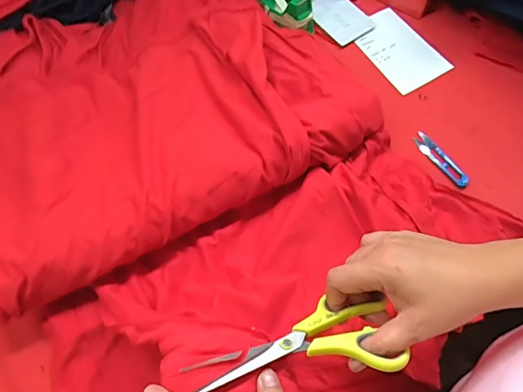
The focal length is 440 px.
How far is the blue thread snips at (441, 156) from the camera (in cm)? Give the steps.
Edge pixels: (416, 136), (468, 185)
True size: about 10.7 cm
Size in the image = sqrt((468 - 416)^2 + (185 - 136)^2) = 71 px
Distance = focal length * true size / size in the image = 440 * 10.7 / 71 = 66.3 cm
